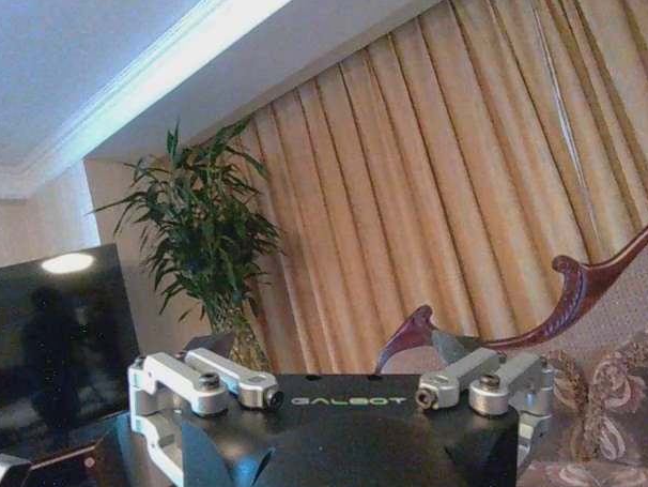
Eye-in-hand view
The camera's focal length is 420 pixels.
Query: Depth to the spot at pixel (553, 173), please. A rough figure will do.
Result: In this image, the depth of the spot at pixel (553, 173) is roughly 192 cm.
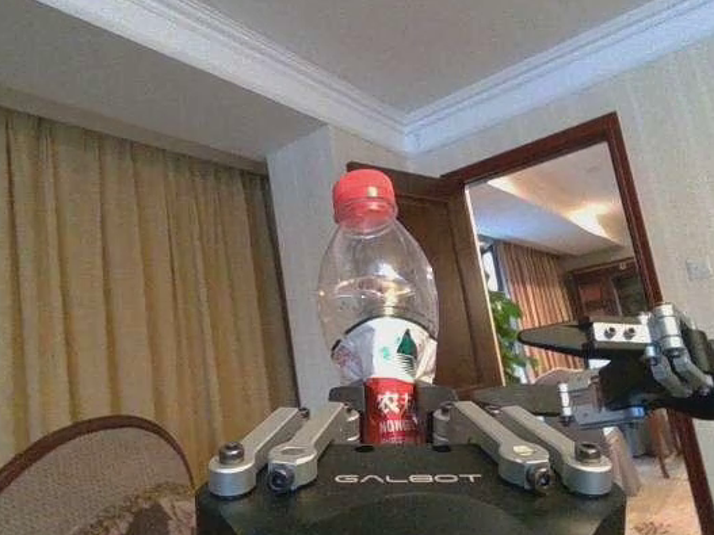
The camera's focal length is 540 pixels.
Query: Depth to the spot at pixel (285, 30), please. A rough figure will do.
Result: In this image, the depth of the spot at pixel (285, 30) is roughly 219 cm.
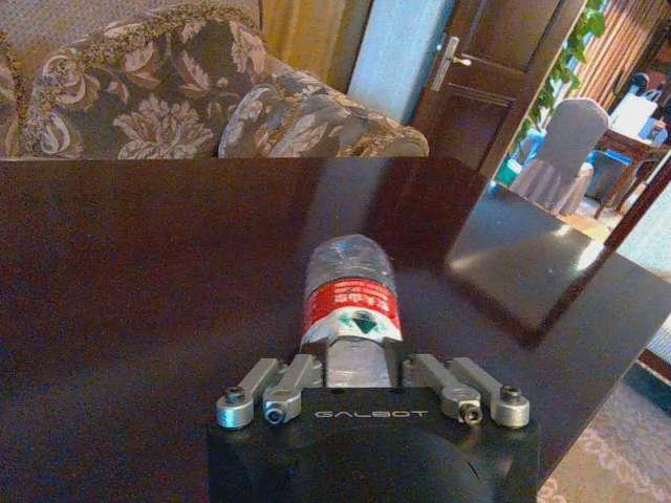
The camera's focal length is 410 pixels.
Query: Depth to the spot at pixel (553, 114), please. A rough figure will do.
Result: In this image, the depth of the spot at pixel (553, 114) is roughly 325 cm.
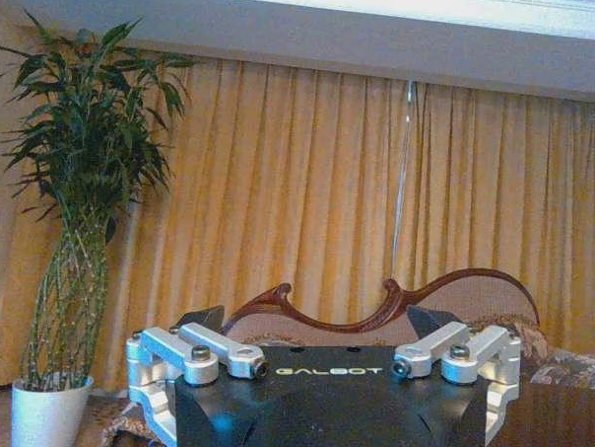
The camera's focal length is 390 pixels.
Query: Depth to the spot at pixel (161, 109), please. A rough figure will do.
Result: In this image, the depth of the spot at pixel (161, 109) is roughly 260 cm.
